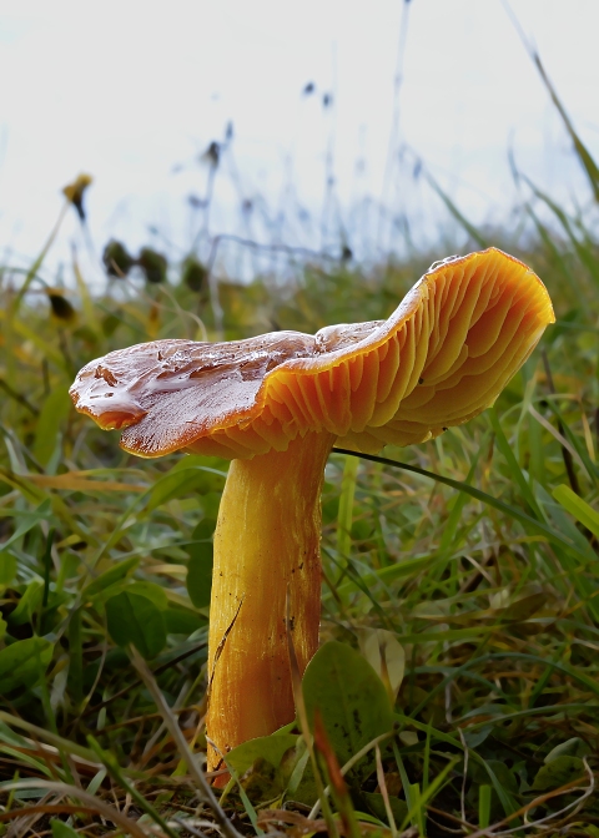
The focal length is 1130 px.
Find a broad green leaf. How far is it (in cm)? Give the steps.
Pixel: (346, 698)
Edge pixels: (325, 644), (363, 746)
Span in pixels = √((363 - 325)² + (746 - 644)²) = 109 px
Actual span ≈ 1.5 cm
Depth = focal length × actual span / span in pixels = 1130 × 1.5 / 109 = 15.6 cm
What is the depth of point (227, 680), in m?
0.173
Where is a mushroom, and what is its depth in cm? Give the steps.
Pixel: (296, 443)
Edge pixels: (210, 765), (491, 248)
Span in pixels = √((491 - 210)² + (765 - 248)²) = 588 px
Actual span ≈ 8.8 cm
Depth = focal length × actual span / span in pixels = 1130 × 8.8 / 588 = 16.9 cm
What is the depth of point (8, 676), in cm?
18.2
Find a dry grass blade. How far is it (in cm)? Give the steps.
Pixel: (182, 746)
Edge pixels: (130, 649), (230, 836)
Span in pixels = √((230 - 130)² + (836 - 649)²) = 212 px
Actual span ≈ 2.4 cm
Depth = focal length × actual span / span in pixels = 1130 × 2.4 / 212 = 12.8 cm
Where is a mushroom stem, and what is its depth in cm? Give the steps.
Pixel: (261, 587)
Edge pixels: (219, 765), (296, 438)
Span in pixels = √((296 - 219)² + (765 - 438)²) = 336 px
Actual span ≈ 5.2 cm
Depth = focal length × actual span / span in pixels = 1130 × 5.2 / 336 = 17.5 cm
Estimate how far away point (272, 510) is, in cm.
17.5
